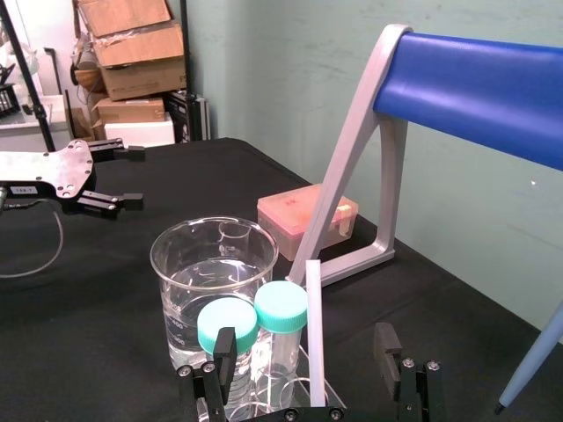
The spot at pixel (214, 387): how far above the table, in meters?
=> It's 0.156 m up.
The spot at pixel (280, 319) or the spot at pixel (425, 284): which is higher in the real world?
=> It's the spot at pixel (280, 319).
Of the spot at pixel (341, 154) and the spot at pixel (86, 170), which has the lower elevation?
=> It's the spot at pixel (86, 170).
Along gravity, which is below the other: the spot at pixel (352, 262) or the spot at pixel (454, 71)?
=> The spot at pixel (352, 262) is lower.
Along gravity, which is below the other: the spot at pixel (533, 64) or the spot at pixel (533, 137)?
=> It's the spot at pixel (533, 137).
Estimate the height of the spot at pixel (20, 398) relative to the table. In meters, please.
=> It's 0.000 m up.
